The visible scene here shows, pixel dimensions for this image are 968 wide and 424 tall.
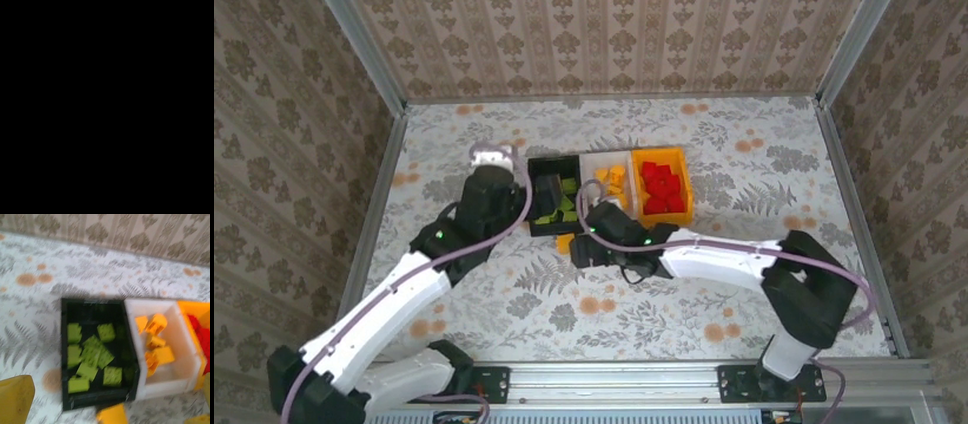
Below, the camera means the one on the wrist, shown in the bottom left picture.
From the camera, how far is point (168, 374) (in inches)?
13.97

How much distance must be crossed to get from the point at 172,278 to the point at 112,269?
0.651 feet

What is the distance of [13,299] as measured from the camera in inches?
14.55

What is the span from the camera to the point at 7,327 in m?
0.336

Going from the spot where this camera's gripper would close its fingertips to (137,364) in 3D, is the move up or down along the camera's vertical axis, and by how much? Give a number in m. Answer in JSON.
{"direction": "down", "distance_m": 0.038}

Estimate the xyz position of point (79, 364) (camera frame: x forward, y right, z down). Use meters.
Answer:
(0.300, -0.045, 0.079)

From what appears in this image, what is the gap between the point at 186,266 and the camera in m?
0.584

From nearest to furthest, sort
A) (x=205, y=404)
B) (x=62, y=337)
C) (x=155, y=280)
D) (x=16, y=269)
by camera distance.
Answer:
1. (x=62, y=337)
2. (x=205, y=404)
3. (x=16, y=269)
4. (x=155, y=280)

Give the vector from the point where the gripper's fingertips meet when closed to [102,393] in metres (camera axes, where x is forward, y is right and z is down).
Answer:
(0.176, -0.011, 0.084)

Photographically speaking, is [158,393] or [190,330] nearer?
[158,393]

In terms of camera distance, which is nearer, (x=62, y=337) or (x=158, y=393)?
(x=62, y=337)

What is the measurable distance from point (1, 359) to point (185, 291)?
501mm

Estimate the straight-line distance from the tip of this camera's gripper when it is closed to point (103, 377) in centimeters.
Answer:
24.1

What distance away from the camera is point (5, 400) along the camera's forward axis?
0.244 feet

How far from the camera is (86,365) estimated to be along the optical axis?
29.6cm

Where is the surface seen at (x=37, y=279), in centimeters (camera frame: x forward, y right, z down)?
(40.9, -15.8, -9.2)

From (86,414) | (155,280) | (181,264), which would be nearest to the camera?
(86,414)

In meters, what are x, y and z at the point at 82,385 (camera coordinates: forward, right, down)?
(0.279, -0.036, 0.108)

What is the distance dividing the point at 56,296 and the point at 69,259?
0.132 meters

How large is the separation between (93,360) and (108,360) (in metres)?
0.041

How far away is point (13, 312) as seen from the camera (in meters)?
0.354

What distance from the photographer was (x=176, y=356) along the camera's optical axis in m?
0.349

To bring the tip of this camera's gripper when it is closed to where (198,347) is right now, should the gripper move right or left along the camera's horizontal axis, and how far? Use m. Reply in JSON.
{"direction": "right", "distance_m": 0.169}

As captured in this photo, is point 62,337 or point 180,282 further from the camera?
point 180,282

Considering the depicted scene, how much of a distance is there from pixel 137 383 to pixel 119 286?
269 millimetres

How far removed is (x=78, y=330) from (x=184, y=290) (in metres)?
0.364

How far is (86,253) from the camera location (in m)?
0.497
